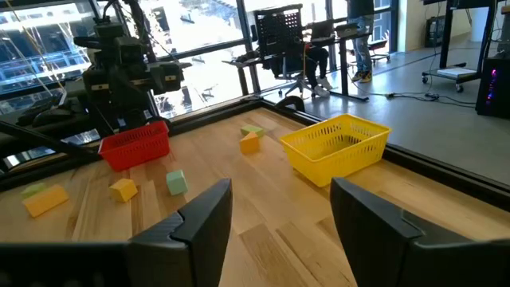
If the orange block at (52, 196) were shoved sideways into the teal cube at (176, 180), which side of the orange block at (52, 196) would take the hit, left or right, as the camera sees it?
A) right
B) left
A
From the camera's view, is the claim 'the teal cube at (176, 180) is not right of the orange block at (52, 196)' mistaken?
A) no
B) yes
B
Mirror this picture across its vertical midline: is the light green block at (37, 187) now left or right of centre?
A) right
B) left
A
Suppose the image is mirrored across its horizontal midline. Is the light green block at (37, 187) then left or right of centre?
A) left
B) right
A
